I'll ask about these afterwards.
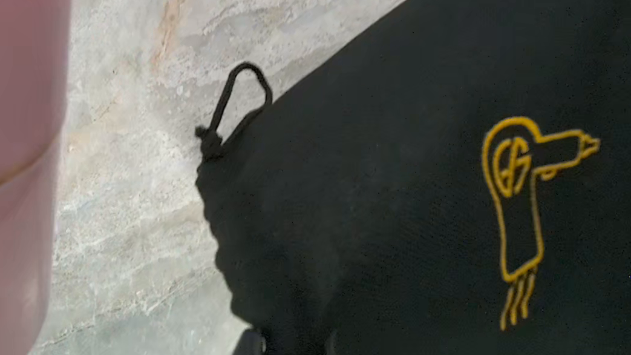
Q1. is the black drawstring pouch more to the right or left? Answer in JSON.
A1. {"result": "right"}

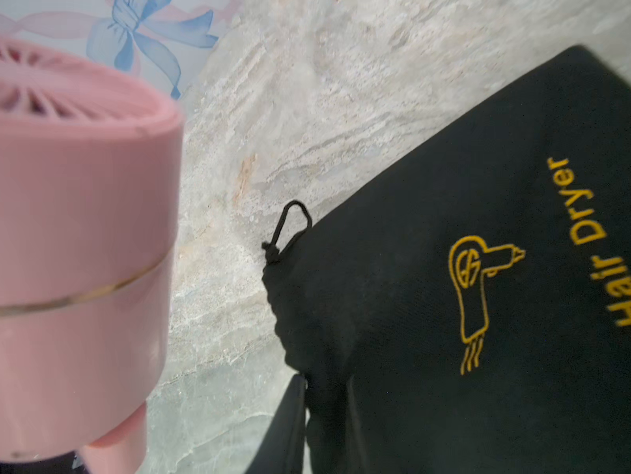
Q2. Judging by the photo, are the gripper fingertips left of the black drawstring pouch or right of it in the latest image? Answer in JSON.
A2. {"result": "left"}

